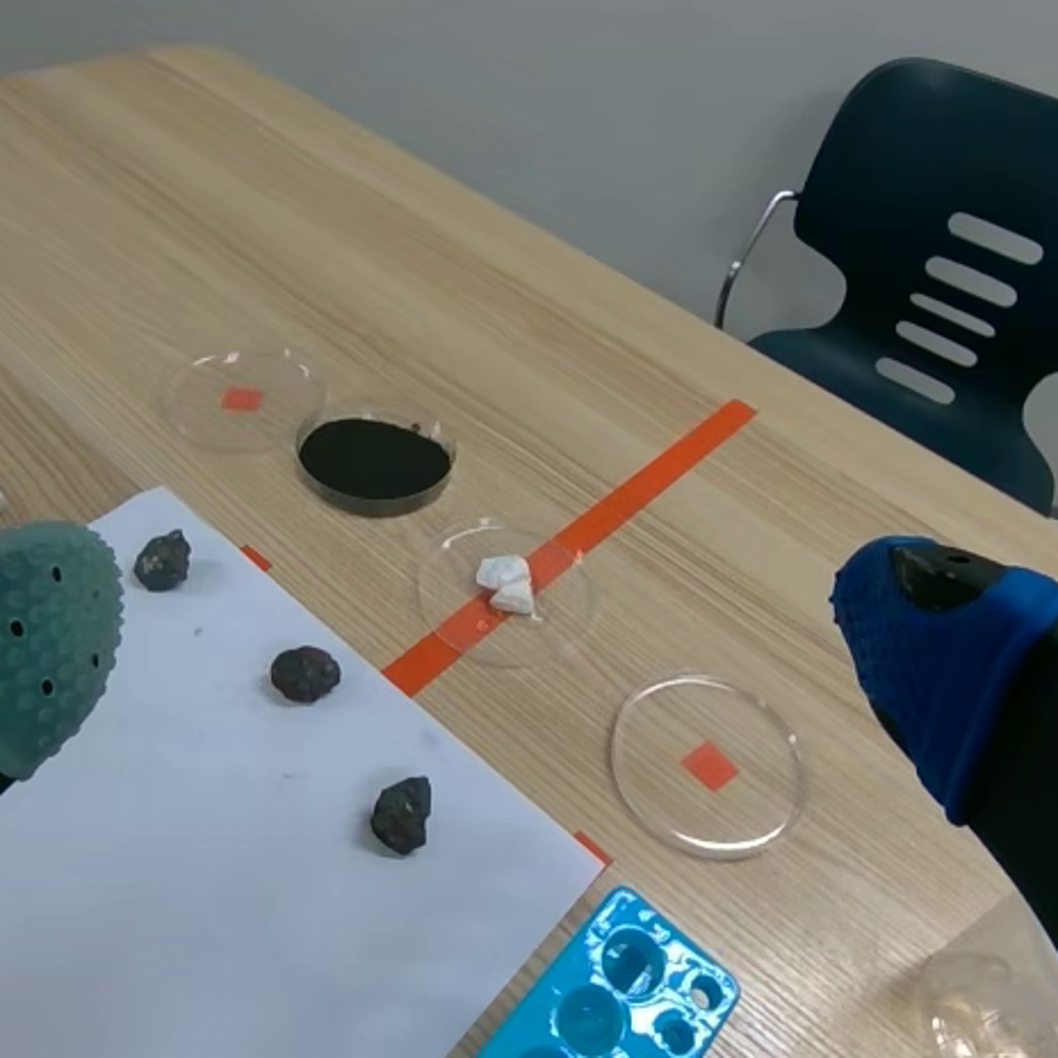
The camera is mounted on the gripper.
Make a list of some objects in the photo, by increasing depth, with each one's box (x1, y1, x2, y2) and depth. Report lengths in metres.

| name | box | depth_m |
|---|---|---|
| black rock | [369, 775, 431, 855] | 0.350 |
| black rock | [269, 645, 342, 702] | 0.385 |
| clear petri dish | [611, 673, 805, 860] | 0.408 |
| red plastic object | [682, 741, 739, 791] | 0.408 |
| black rock | [132, 529, 192, 591] | 0.411 |
| white stone | [490, 577, 534, 616] | 0.441 |
| white stone | [477, 556, 531, 591] | 0.447 |
| clear petri dish | [417, 518, 595, 668] | 0.461 |
| petri dish with black powder | [296, 401, 456, 518] | 0.499 |
| clear petri dish | [162, 349, 326, 451] | 0.517 |
| red plastic object | [221, 388, 262, 413] | 0.519 |

